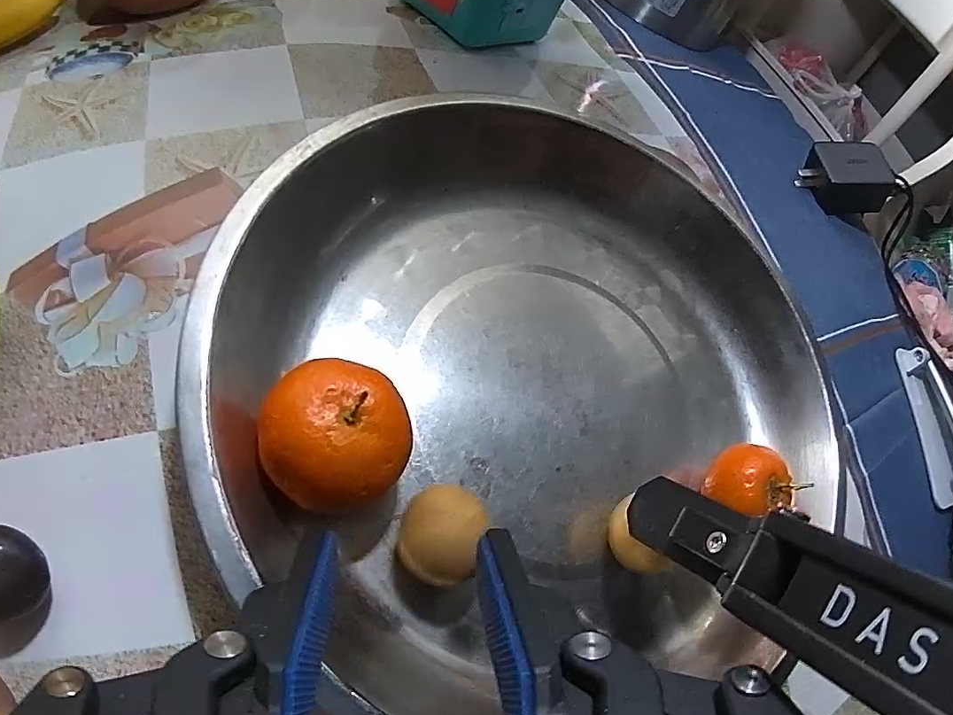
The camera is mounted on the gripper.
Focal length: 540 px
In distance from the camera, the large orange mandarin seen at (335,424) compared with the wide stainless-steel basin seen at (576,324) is closer.
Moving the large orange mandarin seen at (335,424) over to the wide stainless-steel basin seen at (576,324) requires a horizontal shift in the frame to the right.
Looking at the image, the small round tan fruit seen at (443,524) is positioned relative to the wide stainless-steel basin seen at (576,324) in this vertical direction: down.
